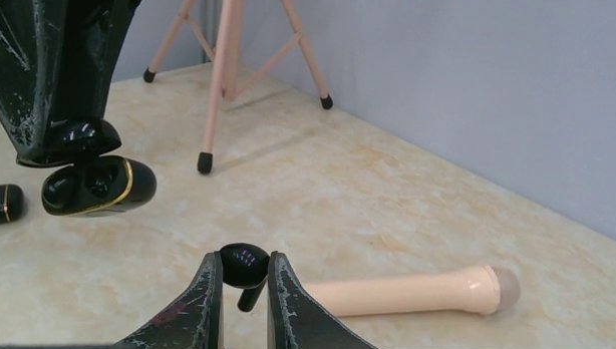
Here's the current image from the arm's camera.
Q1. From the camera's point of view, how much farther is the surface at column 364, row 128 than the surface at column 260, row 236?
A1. Around 27.5 centimetres, I think.

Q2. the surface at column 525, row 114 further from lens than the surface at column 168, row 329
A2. Yes

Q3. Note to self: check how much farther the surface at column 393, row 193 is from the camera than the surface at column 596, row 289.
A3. 9.7 centimetres farther.

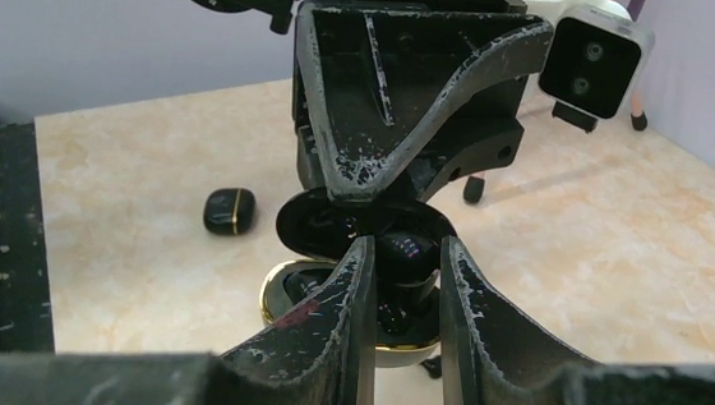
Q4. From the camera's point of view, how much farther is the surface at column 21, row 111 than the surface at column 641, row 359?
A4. Around 29.8 centimetres, I think.

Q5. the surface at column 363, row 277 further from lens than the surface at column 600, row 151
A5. No

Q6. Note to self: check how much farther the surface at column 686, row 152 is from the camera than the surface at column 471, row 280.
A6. 55.7 centimetres farther.

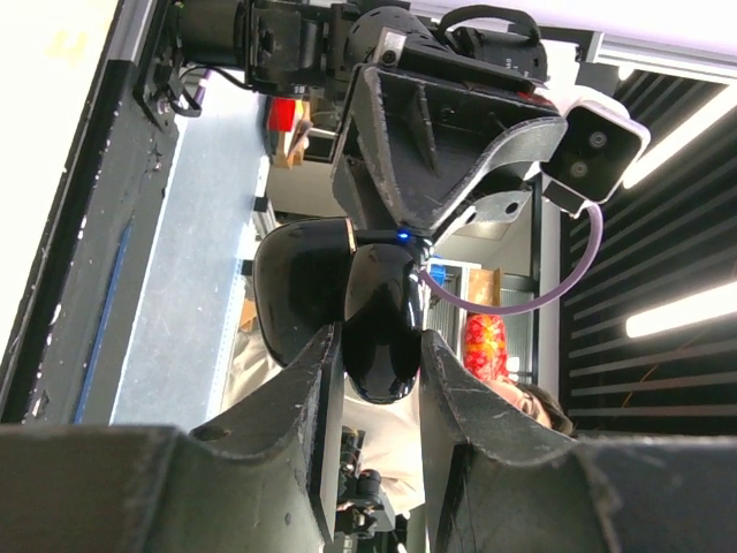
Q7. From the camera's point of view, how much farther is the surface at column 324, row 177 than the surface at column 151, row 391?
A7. Around 385.2 centimetres, I think.

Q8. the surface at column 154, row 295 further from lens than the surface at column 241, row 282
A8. No

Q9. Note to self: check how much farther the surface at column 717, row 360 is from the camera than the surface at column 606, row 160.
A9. 241.3 centimetres farther.

